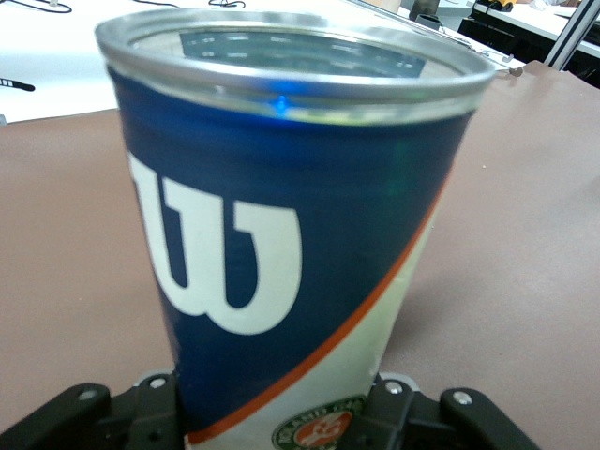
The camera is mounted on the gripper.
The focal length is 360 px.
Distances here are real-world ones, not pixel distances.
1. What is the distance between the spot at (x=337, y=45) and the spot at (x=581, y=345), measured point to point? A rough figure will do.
About 13 inches, straight-line.
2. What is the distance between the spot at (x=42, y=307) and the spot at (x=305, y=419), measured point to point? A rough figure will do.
About 9 inches, straight-line.
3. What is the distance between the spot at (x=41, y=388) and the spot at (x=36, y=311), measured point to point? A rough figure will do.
About 2 inches, straight-line.
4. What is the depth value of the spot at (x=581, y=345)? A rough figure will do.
It's 12 inches away.
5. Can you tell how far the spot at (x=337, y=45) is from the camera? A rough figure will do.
That's 5 inches.
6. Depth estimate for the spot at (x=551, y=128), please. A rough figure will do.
Estimated at 26 inches.
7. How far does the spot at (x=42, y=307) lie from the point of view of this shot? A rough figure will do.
Depth: 10 inches.
